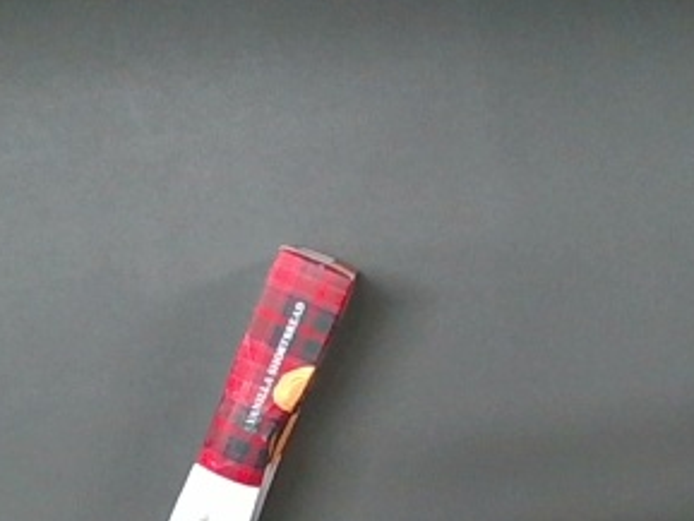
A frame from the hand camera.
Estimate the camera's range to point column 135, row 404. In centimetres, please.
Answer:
55.2 cm, roughly.
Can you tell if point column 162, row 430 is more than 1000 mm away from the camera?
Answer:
No
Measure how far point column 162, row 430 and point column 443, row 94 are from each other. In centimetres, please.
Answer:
Straight line: 25.7 cm.
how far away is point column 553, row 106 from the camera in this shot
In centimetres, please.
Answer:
Roughly 54.7 cm from the viewpoint.
